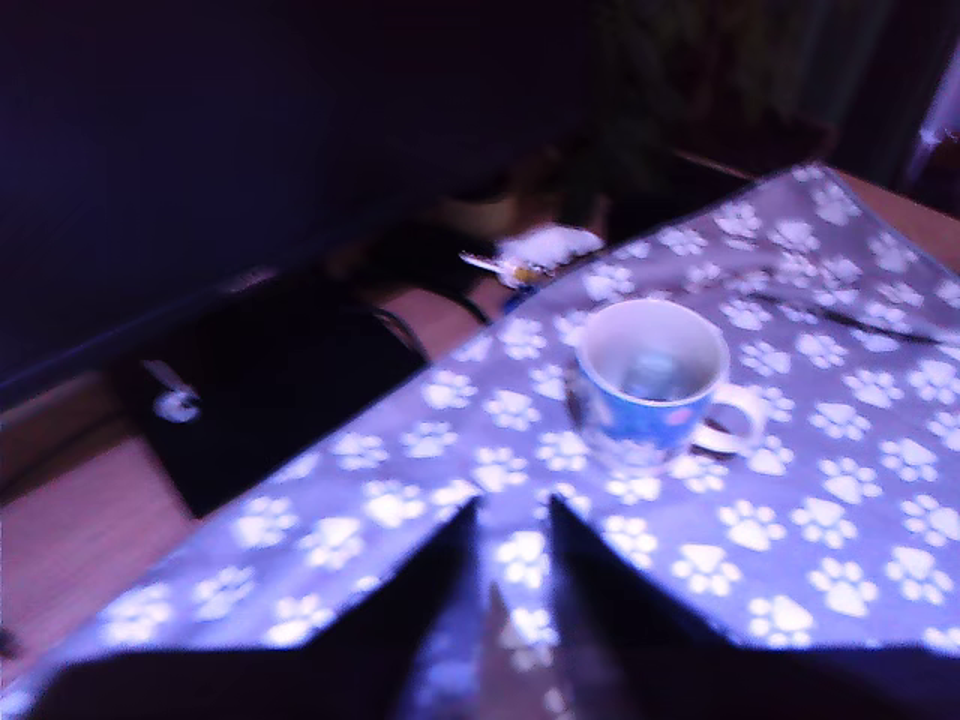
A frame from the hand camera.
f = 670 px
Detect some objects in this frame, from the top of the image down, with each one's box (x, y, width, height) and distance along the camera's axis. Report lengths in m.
1. black monitor: [0, 0, 588, 410]; 0.307 m
2. black flat box: [108, 272, 316, 246]; 0.475 m
3. blue and white mug: [572, 298, 194, 174]; 0.432 m

